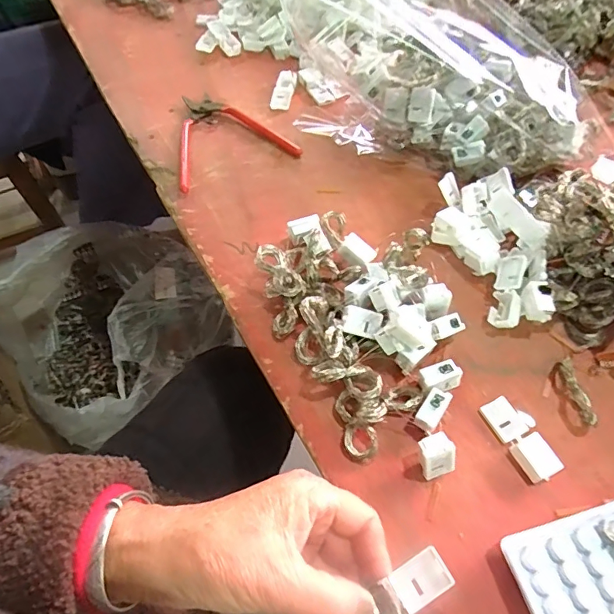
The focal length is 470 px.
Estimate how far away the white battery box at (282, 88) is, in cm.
51.0
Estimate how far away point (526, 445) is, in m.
0.297
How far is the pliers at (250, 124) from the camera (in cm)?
48.1
